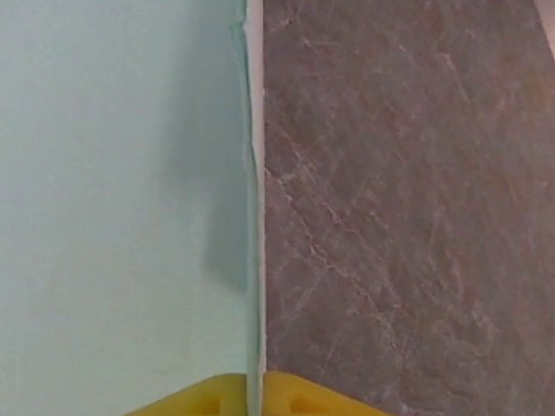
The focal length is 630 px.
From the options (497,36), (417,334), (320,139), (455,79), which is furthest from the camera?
(497,36)

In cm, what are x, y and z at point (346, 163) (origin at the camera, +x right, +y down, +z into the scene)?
(2.9, -1.9, 26.6)

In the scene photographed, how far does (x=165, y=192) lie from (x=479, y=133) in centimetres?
25.6

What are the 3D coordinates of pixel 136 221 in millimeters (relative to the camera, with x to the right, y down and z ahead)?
(-32, 3, 143)

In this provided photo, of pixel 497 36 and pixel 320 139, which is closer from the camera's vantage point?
pixel 320 139

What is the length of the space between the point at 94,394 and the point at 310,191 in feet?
0.43

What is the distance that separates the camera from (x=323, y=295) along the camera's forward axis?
24.7 centimetres

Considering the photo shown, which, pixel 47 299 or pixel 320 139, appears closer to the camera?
pixel 47 299

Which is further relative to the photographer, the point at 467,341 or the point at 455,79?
the point at 455,79

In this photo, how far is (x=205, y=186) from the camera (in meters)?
0.14

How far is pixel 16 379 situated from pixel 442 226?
22.9cm

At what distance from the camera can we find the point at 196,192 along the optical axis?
0.14m

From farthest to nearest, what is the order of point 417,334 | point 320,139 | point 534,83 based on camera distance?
point 534,83 → point 417,334 → point 320,139

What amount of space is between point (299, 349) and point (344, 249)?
4.7cm

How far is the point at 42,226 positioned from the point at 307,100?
0.454 ft

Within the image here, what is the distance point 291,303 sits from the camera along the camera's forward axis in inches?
9.20

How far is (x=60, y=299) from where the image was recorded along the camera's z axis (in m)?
0.14

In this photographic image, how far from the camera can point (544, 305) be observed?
15.29 inches

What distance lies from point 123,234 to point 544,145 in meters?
0.35

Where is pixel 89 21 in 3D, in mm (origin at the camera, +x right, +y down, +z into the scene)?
(-46, -45, 150)

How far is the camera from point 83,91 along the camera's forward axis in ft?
0.48

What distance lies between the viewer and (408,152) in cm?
30.1

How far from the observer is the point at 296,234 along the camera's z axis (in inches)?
9.45
